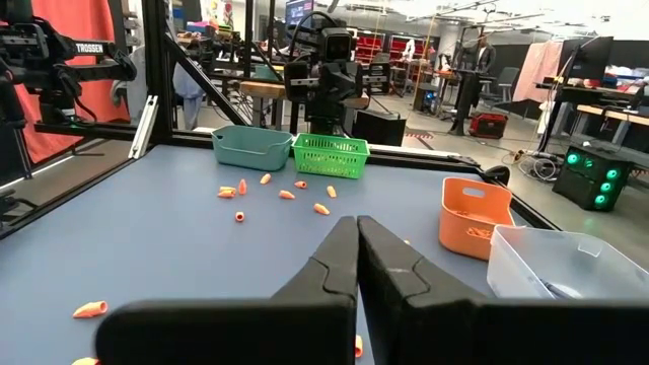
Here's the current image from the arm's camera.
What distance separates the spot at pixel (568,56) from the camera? 353 cm
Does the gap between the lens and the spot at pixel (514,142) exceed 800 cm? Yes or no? No
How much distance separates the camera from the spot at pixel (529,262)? 39 cm
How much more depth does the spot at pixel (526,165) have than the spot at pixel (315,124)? 323 cm
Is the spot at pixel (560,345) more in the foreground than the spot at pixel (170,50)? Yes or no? Yes
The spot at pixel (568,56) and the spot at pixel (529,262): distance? 421 cm
